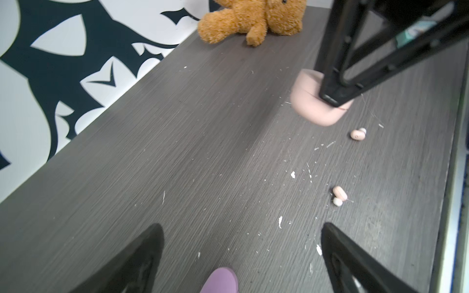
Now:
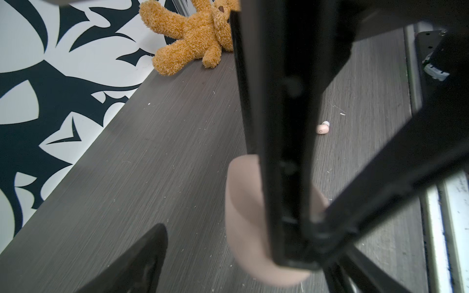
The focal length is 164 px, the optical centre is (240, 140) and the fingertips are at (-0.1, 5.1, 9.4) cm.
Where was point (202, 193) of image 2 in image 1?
[229, 164]
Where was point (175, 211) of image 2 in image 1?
[201, 174]
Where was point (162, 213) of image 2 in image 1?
[189, 173]
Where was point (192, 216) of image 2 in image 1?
[216, 182]
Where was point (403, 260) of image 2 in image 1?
[410, 270]
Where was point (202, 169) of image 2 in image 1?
[232, 143]
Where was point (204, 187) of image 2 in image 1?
[231, 160]
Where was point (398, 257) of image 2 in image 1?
[406, 266]
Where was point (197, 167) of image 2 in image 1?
[226, 140]
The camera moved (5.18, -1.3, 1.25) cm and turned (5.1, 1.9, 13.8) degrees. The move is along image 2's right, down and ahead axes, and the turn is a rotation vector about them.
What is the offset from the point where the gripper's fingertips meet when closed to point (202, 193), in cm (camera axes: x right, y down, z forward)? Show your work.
Match in image 1: (229, 164)
Lens distortion: small
With the camera's turn undone = (229, 164) rotated by (-5.1, -1.9, -13.8) degrees = (231, 182)
Parallax in x = 231 - 202 = 29 px
Pixels from centre = 231 - 240 = -9 px
Depth = (focal length × move right - pixels from centre × move ahead) / parallax = (164 × 5.18 - (-9) × 1.25) / 29 = (849.52 - (-11.25)) / 29 = 860.77 / 29 = 29.7 cm
Right of the camera ≈ -6.8 cm
Down from the camera ≈ 9.0 cm
From the fingertips = (right, down, depth) - fingertips = (-6.8, 9.0, 29.7) - (-0.1, 5.1, 9.4) = (-6.7, 3.9, 20.3) cm
Is that point where the fingertips would close? no
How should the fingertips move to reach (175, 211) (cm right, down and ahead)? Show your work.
Match in image 1: (201, 174)
Lens distortion: small
With the camera's turn undone = (201, 174) rotated by (-5.1, -1.9, -13.8) degrees = (206, 199)
Parallax in x = 206 - 175 = 31 px
Pixels from centre = 206 - 240 = -34 px
Depth = (focal length × move right - pixels from centre × move ahead) / parallax = (164 × 5.18 - (-34) × 1.25) / 31 = (849.52 - (-42.5)) / 31 = 892.02 / 31 = 28.8 cm
Right of the camera ≈ -11.5 cm
Down from the camera ≈ 11.8 cm
From the fingertips = (right, down, depth) - fingertips = (-11.5, 11.8, 28.8) - (-0.1, 5.1, 9.4) = (-11.4, 6.7, 19.4) cm
Is that point where the fingertips would close? no
